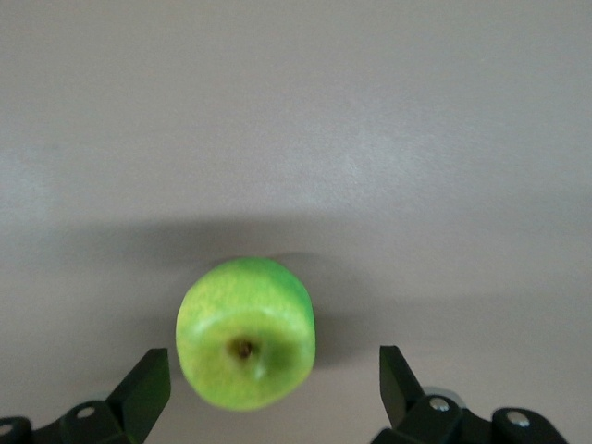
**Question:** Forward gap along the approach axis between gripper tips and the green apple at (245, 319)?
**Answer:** 12 mm

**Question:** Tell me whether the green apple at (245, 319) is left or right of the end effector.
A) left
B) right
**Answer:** A

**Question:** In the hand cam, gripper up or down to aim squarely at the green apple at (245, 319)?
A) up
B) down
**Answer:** A

